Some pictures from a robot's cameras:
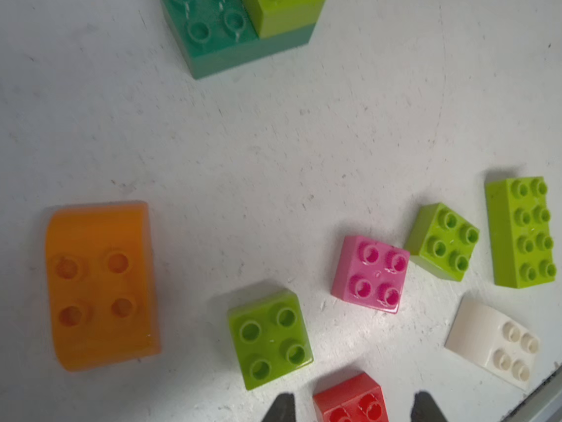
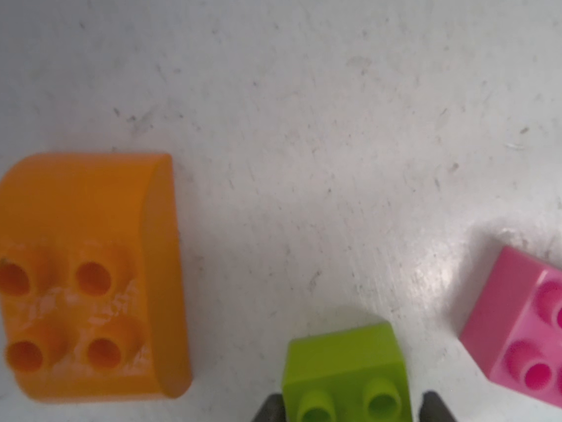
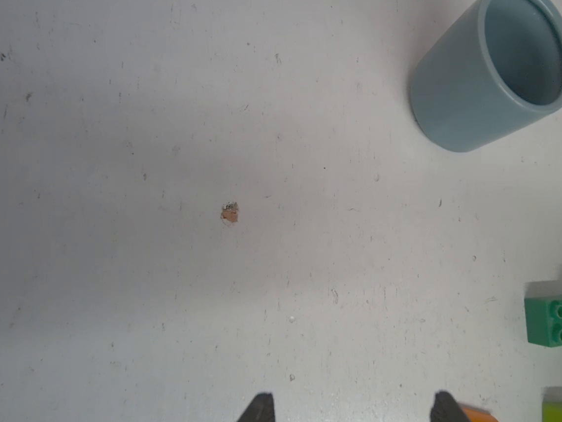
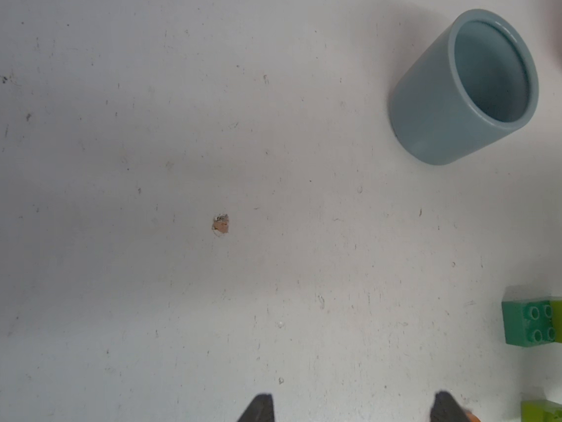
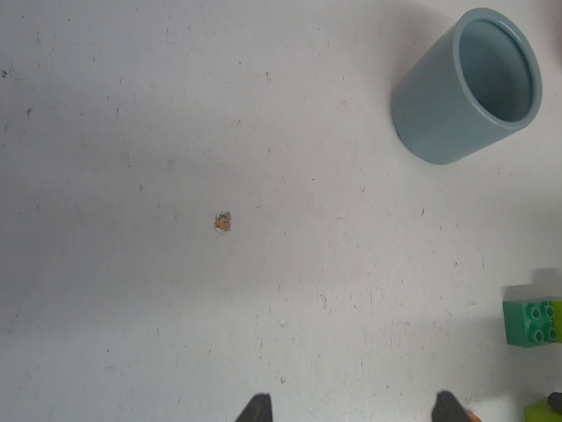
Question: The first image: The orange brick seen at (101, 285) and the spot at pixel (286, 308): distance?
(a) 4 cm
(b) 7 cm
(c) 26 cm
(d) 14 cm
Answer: (b)

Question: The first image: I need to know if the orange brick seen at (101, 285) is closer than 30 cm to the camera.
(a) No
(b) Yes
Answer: (b)

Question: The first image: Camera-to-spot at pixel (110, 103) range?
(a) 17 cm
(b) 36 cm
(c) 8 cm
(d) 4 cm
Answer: (a)

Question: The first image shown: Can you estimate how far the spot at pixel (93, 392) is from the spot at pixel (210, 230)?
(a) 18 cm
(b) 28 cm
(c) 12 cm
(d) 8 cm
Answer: (d)

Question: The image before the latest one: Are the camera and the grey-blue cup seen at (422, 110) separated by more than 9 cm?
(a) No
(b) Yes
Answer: (b)

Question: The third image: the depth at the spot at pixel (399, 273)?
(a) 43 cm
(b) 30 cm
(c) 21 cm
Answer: (c)

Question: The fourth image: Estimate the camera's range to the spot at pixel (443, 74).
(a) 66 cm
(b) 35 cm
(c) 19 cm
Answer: (c)

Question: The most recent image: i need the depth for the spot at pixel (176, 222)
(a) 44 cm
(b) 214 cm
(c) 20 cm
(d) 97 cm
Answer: (c)

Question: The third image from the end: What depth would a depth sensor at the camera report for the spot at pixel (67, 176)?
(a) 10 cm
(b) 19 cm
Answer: (b)

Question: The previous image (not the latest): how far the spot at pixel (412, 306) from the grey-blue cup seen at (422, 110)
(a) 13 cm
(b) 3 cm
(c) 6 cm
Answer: (a)

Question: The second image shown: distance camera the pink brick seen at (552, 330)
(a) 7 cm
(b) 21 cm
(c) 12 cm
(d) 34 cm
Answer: (a)

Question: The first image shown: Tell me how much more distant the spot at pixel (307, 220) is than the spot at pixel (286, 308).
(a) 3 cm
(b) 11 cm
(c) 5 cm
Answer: (a)

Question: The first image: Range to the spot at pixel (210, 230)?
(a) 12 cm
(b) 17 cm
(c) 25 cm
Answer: (b)

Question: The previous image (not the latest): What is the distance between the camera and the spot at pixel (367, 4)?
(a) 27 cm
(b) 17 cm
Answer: (a)

